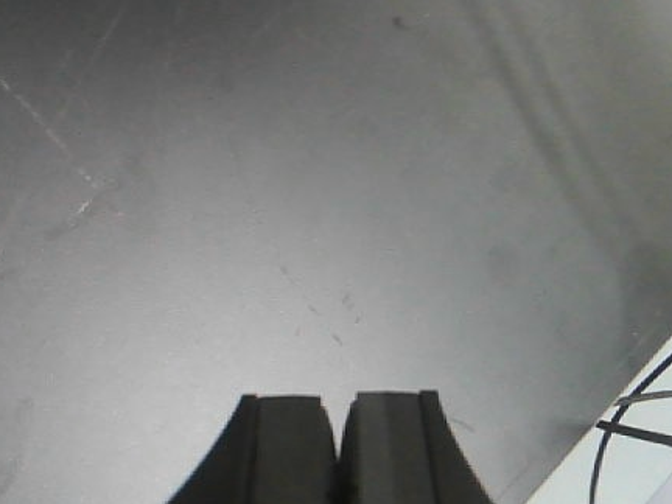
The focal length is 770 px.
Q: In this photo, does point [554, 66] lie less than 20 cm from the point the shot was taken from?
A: No
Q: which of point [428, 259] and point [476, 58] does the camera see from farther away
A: Point [476, 58]
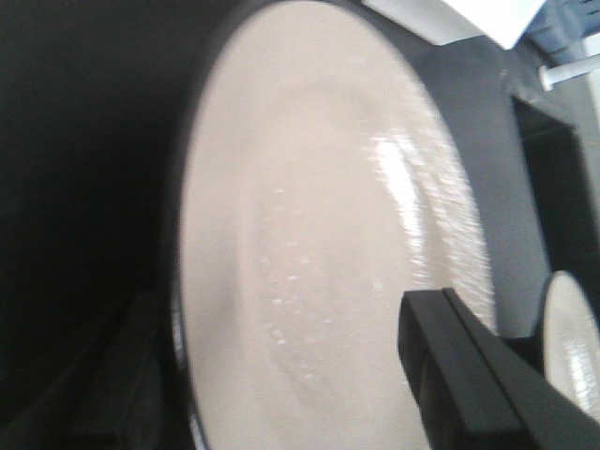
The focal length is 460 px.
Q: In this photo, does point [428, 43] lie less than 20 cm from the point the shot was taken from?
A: No
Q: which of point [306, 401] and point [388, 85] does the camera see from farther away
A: Point [388, 85]
